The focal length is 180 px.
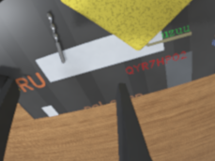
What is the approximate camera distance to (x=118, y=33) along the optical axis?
12.7cm

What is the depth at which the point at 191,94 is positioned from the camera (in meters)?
1.286

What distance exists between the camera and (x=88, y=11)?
11.3 cm

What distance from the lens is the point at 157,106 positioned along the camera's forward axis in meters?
1.350

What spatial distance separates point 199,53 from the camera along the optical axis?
7.68 inches

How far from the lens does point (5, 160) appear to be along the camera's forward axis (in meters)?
2.164

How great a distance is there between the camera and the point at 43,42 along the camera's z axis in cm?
17.2

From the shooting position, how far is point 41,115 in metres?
0.259

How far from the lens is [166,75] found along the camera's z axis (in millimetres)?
215
